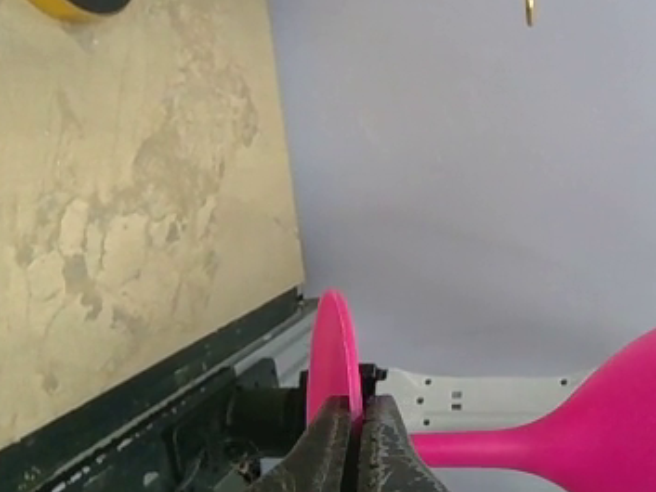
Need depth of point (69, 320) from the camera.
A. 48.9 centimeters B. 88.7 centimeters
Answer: A
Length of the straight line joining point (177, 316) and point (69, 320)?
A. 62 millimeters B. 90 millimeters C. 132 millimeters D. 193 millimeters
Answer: C
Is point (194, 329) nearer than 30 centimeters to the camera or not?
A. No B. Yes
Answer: A
